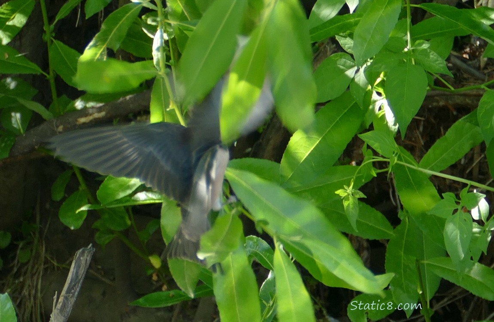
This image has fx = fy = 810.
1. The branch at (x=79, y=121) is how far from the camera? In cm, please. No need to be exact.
Approx. 55 centimeters.
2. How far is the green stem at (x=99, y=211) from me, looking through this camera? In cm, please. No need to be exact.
Approx. 60 centimeters.
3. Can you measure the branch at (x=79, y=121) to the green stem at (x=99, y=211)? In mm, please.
Approx. 80 millimeters.
